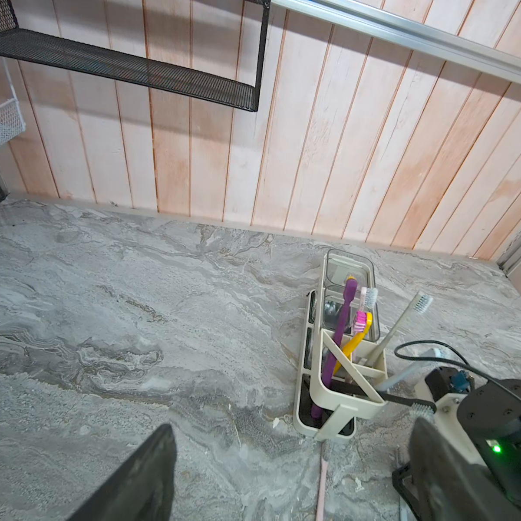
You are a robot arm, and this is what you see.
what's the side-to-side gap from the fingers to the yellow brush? 6.1 cm to the right.
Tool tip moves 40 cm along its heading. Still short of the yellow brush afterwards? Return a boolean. False
